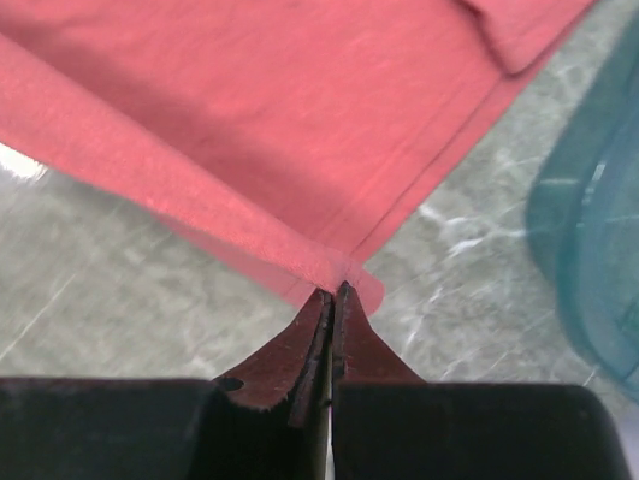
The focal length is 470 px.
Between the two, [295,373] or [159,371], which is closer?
[295,373]

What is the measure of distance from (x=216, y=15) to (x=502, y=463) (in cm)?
23.8

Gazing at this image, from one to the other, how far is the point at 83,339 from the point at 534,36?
0.282 m

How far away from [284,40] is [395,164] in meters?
0.084

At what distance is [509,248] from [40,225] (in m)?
0.249

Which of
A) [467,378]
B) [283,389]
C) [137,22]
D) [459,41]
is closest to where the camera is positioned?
[283,389]

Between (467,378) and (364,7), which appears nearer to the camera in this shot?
(364,7)

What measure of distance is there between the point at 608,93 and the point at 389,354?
260 mm

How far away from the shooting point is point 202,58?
0.751 feet

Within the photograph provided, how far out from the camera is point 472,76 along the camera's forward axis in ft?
0.825

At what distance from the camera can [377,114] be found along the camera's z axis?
247 millimetres

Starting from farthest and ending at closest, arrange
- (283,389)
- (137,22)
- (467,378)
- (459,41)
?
(467,378)
(459,41)
(137,22)
(283,389)

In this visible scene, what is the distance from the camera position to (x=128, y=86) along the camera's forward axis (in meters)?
0.226

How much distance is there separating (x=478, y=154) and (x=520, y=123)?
0.103 feet

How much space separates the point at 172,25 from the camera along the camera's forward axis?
0.224m

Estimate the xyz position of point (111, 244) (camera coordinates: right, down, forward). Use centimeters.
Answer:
(-10.1, 0.2, 23.8)

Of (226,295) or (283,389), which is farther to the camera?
(226,295)

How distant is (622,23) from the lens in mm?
262

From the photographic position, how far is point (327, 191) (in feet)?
0.823

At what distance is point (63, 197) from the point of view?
0.231 m

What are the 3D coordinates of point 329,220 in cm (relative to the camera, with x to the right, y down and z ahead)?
(0.5, -1.0, 25.4)

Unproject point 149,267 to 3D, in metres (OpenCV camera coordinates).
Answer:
(-0.085, 0.014, 0.243)

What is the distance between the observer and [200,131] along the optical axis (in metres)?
0.235
